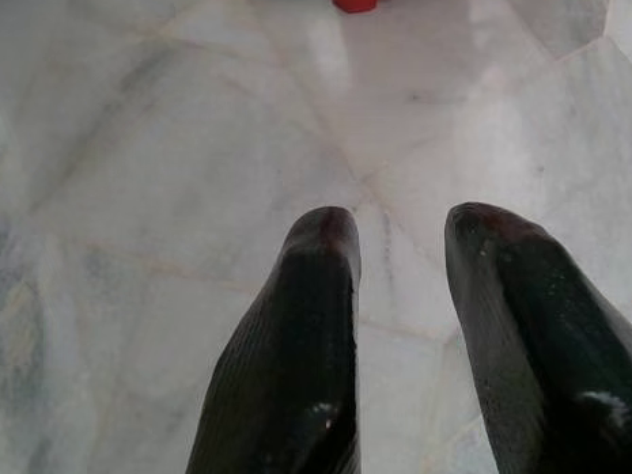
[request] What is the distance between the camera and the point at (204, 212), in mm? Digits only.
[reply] 734
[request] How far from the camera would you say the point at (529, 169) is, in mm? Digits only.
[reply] 714
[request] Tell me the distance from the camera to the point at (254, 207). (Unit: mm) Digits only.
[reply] 730
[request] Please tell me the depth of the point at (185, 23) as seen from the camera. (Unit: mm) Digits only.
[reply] 805
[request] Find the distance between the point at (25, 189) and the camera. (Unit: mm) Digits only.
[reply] 767
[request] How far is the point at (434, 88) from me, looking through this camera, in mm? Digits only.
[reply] 745
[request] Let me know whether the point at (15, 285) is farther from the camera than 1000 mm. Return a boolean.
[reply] False
